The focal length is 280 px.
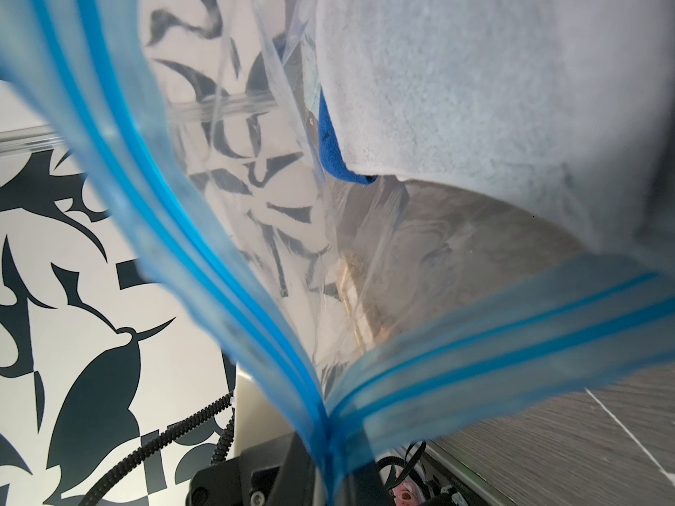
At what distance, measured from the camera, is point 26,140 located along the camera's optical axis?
618 mm

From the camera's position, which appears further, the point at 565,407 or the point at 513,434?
the point at 513,434

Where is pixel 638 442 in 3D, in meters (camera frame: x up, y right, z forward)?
(-0.081, 0.138, 0.132)

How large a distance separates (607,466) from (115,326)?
730 millimetres

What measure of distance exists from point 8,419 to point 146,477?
271 millimetres

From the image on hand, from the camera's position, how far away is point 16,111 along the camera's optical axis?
1.907 ft

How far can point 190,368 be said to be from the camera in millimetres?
577

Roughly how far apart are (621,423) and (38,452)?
2.667 ft

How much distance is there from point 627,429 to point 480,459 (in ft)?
0.561

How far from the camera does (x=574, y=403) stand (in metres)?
0.158

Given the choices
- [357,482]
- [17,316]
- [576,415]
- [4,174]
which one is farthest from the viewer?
[4,174]

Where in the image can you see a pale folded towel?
(490,87)

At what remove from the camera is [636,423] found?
0.428ft

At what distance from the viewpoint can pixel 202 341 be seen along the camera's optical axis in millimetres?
593

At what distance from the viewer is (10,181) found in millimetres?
596

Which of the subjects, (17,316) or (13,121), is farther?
(13,121)

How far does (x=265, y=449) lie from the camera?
0.460 feet

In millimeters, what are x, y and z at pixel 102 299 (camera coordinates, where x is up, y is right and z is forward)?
(-91, -488, 576)
